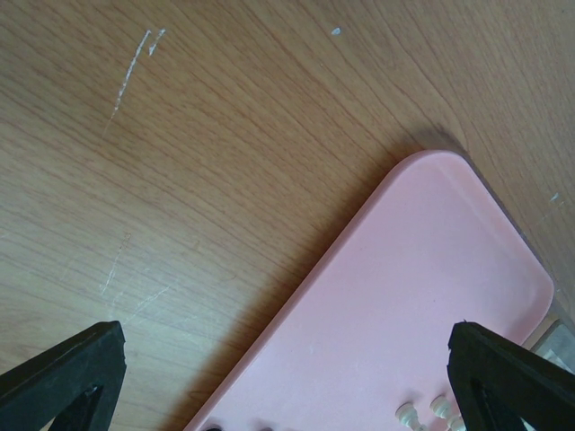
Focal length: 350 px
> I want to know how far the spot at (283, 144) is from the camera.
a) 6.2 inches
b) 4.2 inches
a)
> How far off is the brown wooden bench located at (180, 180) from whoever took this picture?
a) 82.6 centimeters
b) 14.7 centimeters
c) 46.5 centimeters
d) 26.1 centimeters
b)
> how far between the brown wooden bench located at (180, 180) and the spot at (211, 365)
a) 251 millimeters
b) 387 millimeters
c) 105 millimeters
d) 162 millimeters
c)
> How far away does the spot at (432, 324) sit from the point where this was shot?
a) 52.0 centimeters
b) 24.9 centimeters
b)
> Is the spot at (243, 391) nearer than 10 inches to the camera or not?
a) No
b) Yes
b)
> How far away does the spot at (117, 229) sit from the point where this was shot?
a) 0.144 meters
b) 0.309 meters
a)
